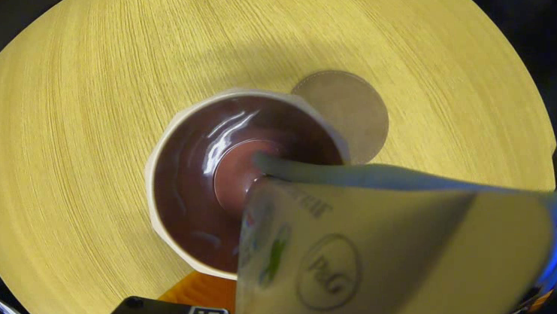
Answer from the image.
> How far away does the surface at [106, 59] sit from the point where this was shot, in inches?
About 9.5 in
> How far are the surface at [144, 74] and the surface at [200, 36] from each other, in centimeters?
About 8.7 cm
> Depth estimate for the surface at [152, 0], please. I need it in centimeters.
About 24.4 cm
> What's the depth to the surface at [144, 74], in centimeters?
About 24.6 cm
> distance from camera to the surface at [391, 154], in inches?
About 9.7 in
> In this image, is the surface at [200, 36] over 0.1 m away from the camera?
Yes
